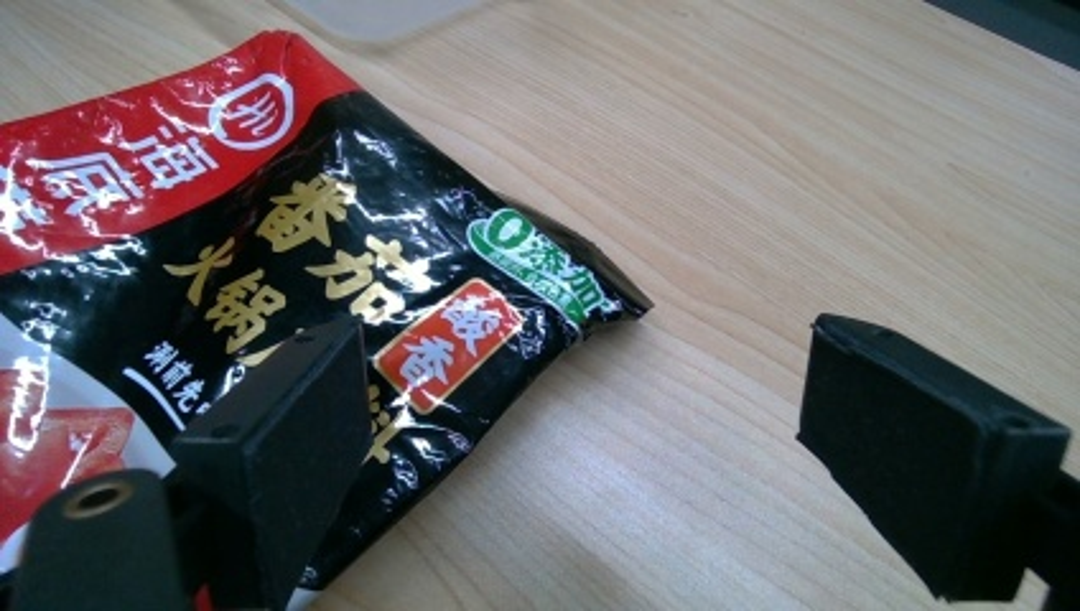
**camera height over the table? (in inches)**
The camera is at 5.6 in.

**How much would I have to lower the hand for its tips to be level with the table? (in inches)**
The drop is 1.9 in.

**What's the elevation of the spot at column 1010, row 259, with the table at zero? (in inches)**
It's 0.0 in up.

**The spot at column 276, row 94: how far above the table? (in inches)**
Its height is 1.2 in.

